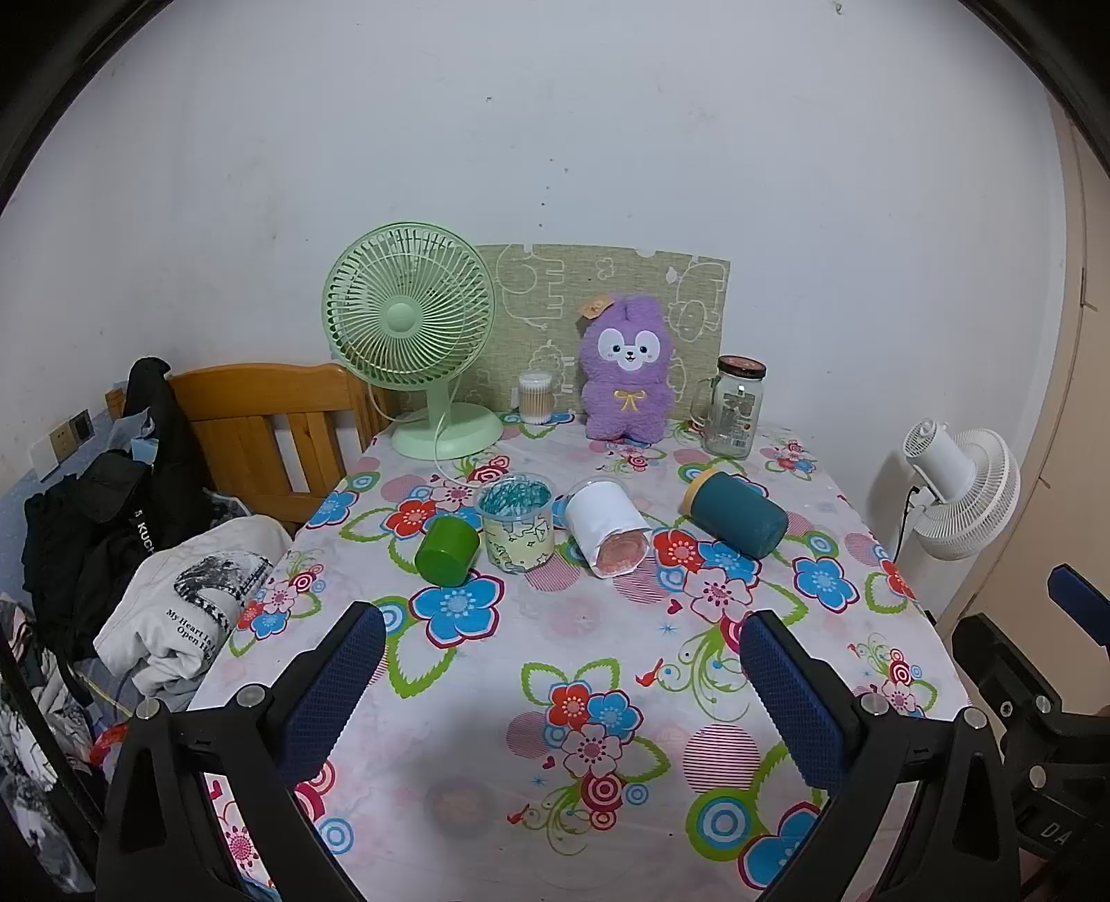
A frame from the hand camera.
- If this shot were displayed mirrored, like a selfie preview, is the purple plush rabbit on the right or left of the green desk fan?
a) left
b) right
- a
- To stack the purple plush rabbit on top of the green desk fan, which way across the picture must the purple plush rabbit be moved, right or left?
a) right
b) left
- b
